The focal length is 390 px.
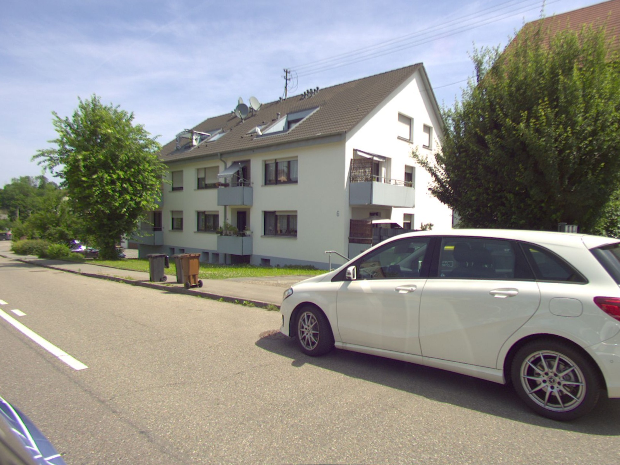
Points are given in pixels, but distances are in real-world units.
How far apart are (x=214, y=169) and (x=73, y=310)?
51.9 feet

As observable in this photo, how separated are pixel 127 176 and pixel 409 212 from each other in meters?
15.9

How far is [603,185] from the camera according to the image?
22.7ft

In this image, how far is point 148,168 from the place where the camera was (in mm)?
24256

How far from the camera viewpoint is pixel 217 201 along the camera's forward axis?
22124 millimetres

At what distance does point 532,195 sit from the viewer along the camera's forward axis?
823cm

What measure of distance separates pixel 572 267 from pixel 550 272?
189 millimetres

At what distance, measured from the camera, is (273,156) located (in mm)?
20123

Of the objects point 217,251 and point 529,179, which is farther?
point 217,251

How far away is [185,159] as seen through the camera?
25.6 metres

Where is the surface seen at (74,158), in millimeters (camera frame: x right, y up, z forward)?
(-12884, 3926, 21748)

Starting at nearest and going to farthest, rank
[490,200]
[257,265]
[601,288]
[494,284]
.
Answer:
[601,288]
[494,284]
[490,200]
[257,265]

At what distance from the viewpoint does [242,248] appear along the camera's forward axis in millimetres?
20953

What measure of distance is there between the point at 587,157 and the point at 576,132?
0.72m

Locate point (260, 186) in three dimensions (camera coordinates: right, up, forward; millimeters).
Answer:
(-2617, 2407, 20866)

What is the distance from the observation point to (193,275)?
1075cm

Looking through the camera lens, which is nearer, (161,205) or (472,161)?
(472,161)

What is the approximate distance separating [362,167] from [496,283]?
13810mm

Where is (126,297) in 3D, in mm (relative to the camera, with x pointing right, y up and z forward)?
(-5094, -1763, 10989)

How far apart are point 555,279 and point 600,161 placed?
536 centimetres

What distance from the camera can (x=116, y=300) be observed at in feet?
34.4

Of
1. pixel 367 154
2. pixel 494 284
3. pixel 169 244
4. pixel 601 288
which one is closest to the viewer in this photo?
pixel 601 288

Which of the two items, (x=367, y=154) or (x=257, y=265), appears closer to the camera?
(x=367, y=154)
